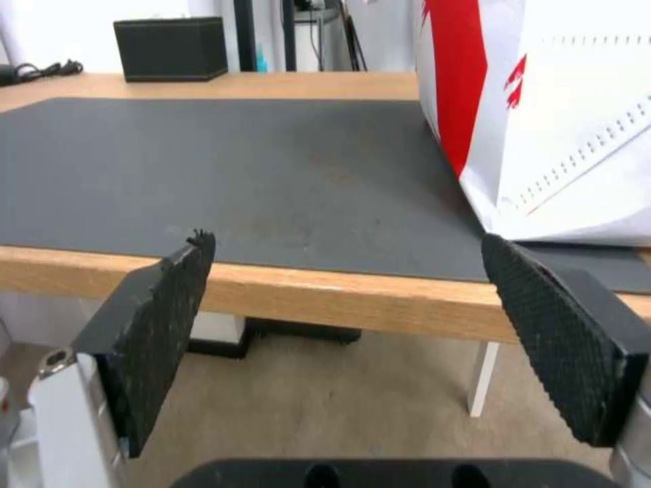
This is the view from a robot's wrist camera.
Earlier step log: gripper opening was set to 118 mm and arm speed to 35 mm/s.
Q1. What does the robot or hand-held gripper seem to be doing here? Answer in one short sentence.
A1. It seems to be working at a table, possibly to handle the bag resting there.

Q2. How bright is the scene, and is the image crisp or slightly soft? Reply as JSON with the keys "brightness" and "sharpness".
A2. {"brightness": "bright", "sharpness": "slightly soft"}

Q3. The takeout bag @ (557, 115) vs the spot at pixel (226, 92): is the first one nearer the camera? Write 1 for yes and 0 for no.
A3. 1

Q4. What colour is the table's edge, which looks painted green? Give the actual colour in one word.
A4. Tan

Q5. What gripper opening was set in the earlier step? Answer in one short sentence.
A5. The gripper opening was set to 118 mm.

